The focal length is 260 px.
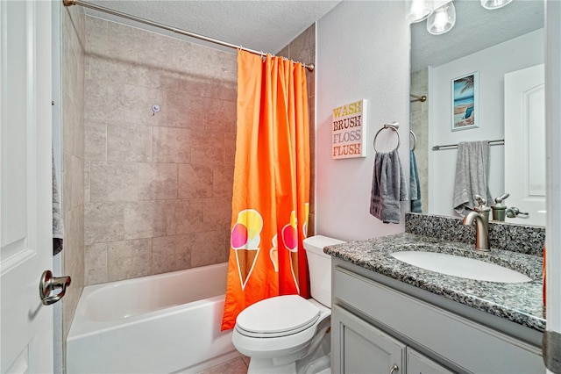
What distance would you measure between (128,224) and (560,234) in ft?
7.81

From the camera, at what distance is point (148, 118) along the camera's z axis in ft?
7.04

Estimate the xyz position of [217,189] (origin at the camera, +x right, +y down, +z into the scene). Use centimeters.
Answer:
(-60, 2, 246)

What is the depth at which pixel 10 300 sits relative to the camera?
0.47 m

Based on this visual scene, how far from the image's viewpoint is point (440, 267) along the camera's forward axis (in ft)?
3.53

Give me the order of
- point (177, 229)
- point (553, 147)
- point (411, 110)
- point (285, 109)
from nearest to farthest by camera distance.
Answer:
point (553, 147)
point (411, 110)
point (285, 109)
point (177, 229)

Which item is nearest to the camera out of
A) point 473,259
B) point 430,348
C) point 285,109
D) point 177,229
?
point 430,348

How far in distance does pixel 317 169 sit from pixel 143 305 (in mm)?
1771

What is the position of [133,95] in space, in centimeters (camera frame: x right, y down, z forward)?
(-118, -74, 209)

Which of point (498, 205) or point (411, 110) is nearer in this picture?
point (498, 205)

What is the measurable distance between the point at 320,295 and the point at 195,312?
80cm

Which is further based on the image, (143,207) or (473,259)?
(143,207)

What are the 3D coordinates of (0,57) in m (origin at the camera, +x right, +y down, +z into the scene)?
(-0.51, -0.23, 0.47)

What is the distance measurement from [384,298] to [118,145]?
6.97 feet

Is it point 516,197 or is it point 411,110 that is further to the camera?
point 411,110

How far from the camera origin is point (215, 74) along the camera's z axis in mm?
2443

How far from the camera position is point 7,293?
0.47 metres

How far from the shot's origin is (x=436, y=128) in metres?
1.30

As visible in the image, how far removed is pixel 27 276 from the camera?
0.55m

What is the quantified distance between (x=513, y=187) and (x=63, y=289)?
5.15 feet

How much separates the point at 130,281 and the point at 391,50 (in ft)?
7.99

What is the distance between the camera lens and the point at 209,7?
1836 mm

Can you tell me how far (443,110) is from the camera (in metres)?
1.27
